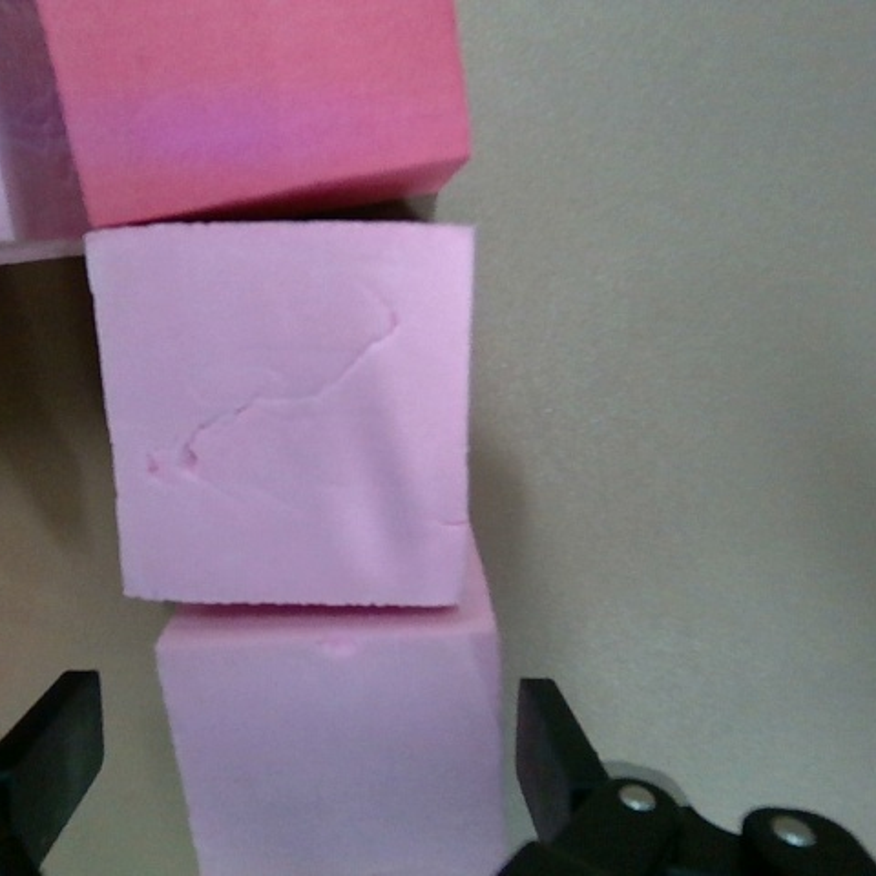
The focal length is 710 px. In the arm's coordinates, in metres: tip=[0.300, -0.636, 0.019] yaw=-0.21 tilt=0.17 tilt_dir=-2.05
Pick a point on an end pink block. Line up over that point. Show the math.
End pink block: at (336, 730)
Where the gripper would land: (311, 713)
Gap right in the image: about 0.010 m
Gap up in the image: about 0.022 m, ignoring height (the point only appears below the landing spot because of the viewpoint)
Image right, in the arm's axes = (cos(yaw), sin(yaw)) = (cos(-0.21), sin(-0.21)) = (0.978, -0.208)
Image up, in the arm's axes = (-sin(yaw), cos(yaw)) = (0.208, 0.978)
Move = gap right * image right + gap up * image up = 0.010 * (0.978, -0.208) + 0.022 * (0.208, 0.978) = (0.014, 0.019) m
Goal = tip + move = (0.300, -0.636) + (0.014, 0.019) = (0.314, -0.617) m
Length of the move = sqrt(0.014^2 + 0.019^2) = 0.024 m
Lined up before the move (within 0.02 m)? 0.024 >= 0.02, so no
